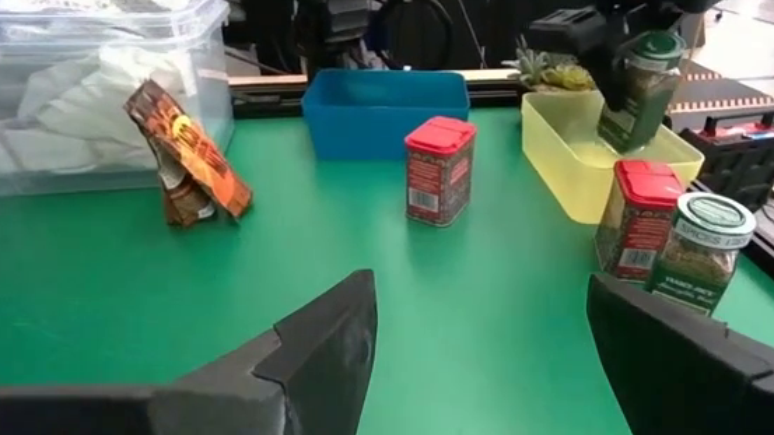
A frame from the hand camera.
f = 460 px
Query: If a laser pointer held at the brown sachet at (x=200, y=179) put its dot on the spice bottle at (x=713, y=224), in which direction across the image was it shining, left or right?
Result: right
Query: Splitting the image with a vertical line between the brown sachet at (x=200, y=179) and the spice bottle at (x=713, y=224), is the brown sachet at (x=200, y=179) in the right or left part?
Result: left
